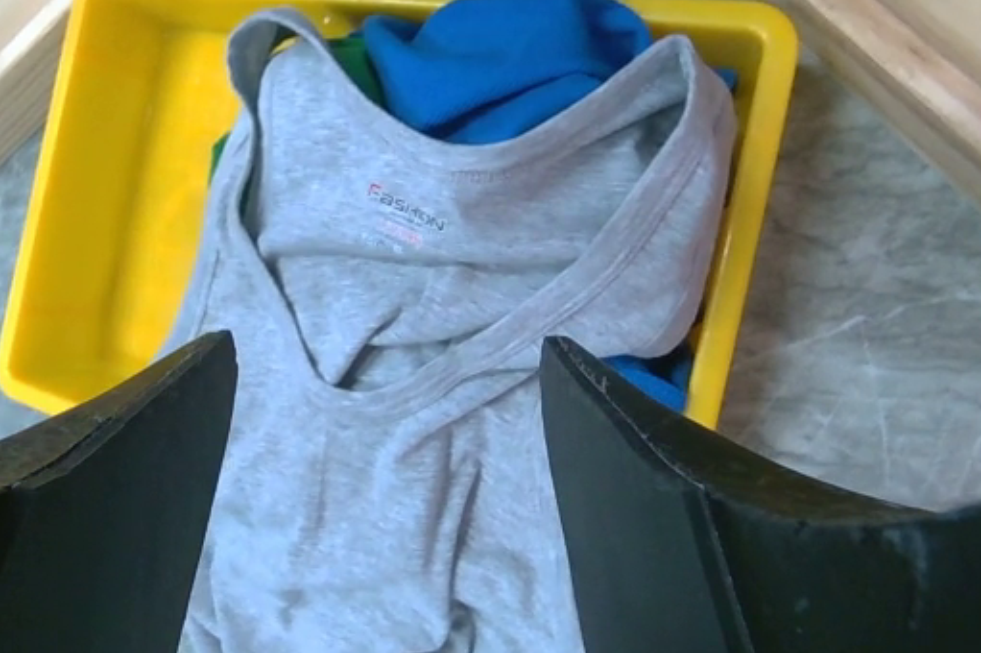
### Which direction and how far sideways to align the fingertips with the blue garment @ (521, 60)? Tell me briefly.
Best guess: 1.7 inches to the right.

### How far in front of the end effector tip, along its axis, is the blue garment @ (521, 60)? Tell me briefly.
Looks like 5.9 inches.

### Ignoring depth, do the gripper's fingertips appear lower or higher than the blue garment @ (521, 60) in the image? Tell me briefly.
The gripper's fingertips are lower in the image.

